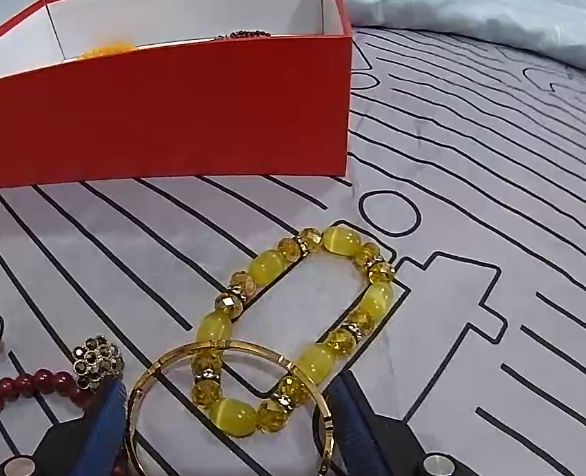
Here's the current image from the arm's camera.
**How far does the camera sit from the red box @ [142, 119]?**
16.5 cm

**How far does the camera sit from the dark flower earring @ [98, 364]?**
11.7 cm

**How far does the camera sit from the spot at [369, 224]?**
16.9 cm

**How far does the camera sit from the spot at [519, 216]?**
17.3 cm

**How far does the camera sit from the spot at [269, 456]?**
11.0 cm

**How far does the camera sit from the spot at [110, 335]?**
13.5 cm

